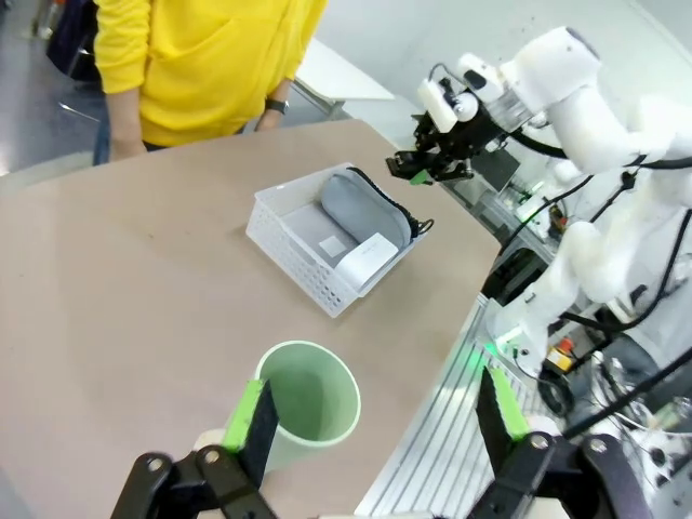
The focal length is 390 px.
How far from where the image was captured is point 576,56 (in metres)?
0.388

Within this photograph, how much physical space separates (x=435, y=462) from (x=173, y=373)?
0.508m

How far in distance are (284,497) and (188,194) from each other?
1.514ft

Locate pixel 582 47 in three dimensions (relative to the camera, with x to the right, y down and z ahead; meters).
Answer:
(0.301, -0.279, 0.381)

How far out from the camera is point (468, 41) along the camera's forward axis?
9.521 feet

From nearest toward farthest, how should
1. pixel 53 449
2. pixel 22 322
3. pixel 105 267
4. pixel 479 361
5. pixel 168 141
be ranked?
1. pixel 53 449
2. pixel 22 322
3. pixel 105 267
4. pixel 168 141
5. pixel 479 361

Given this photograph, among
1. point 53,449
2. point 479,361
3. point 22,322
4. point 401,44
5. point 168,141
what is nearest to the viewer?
point 53,449

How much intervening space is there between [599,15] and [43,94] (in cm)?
397.0

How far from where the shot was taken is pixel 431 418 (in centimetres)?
72.3

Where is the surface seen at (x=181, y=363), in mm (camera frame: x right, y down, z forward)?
(-186, 111, 406)

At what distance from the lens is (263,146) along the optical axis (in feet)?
2.587

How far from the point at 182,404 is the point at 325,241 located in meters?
0.391

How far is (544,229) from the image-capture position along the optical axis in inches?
74.93

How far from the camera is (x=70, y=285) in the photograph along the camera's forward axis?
38.2cm

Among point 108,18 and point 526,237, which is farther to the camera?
point 526,237

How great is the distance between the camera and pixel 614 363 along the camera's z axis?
106.9cm

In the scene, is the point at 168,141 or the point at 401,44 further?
the point at 401,44

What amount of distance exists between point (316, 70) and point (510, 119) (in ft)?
3.505

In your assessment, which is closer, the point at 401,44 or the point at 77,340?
the point at 77,340

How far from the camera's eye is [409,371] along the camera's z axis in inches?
23.01

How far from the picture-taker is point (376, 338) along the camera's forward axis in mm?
596

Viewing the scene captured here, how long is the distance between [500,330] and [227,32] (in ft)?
3.086

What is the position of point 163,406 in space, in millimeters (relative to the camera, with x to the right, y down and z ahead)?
(-192, 148, 363)
